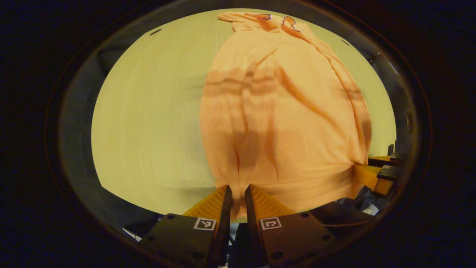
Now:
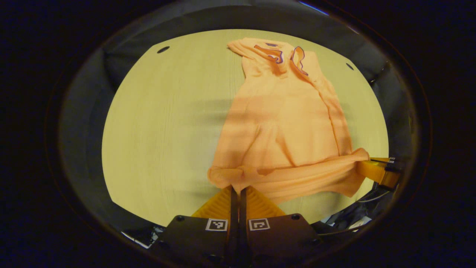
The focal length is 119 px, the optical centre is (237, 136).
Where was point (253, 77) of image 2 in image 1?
[242, 31]
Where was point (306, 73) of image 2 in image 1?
[298, 31]
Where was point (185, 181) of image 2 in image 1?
[161, 135]
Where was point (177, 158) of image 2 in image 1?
[155, 109]
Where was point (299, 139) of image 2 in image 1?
[300, 76]
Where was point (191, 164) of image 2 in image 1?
[169, 112]
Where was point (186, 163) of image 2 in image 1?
[163, 112]
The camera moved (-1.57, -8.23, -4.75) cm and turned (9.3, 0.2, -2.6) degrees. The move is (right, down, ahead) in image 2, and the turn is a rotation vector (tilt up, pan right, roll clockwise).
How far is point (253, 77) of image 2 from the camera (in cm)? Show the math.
Match in image 1: (242, 31)
Lens distortion: too large to triangulate
Depth by eye ≈ 25.2 cm
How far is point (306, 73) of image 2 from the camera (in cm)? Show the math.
Match in image 1: (298, 31)
Lens distortion: too large to triangulate
Depth by eye ≈ 24.0 cm
